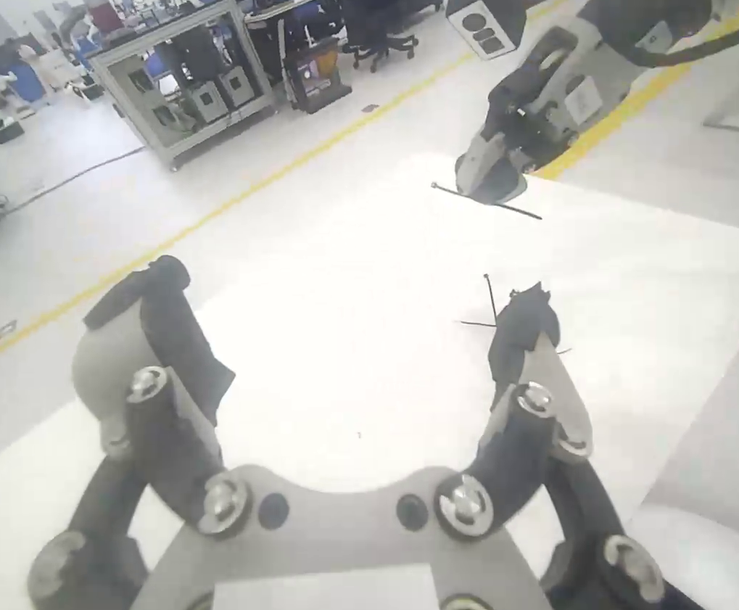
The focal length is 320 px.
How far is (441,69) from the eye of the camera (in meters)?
2.668

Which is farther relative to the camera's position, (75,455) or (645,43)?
(75,455)

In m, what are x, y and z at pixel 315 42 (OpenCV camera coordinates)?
(-0.489, -2.326, 2.658)

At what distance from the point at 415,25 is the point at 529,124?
4499 millimetres

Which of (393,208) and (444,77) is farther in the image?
(444,77)

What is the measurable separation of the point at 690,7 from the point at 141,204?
318.9 cm

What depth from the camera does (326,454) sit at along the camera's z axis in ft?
1.244

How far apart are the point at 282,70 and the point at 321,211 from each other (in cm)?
177.0

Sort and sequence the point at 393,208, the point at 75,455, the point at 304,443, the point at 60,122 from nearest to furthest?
1. the point at 304,443
2. the point at 75,455
3. the point at 393,208
4. the point at 60,122

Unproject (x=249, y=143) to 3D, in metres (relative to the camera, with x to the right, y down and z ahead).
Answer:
(-1.071, -1.436, 2.693)

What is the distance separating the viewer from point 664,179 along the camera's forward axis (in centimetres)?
140.5

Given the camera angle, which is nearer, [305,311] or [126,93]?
[305,311]

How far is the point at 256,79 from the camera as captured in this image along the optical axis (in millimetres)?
2776

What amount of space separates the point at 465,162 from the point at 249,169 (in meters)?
2.567

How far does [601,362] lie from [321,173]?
2082 millimetres

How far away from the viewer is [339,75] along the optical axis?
121.97 inches

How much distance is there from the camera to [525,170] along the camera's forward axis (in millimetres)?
253

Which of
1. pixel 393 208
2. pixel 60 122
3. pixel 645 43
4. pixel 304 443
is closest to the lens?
pixel 645 43

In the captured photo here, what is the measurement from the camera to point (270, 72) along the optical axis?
279.3 cm

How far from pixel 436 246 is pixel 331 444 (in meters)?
0.335

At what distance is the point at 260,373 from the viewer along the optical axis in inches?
18.04

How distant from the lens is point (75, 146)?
3867mm

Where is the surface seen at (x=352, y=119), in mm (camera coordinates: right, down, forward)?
(-145, -1513, 2505)
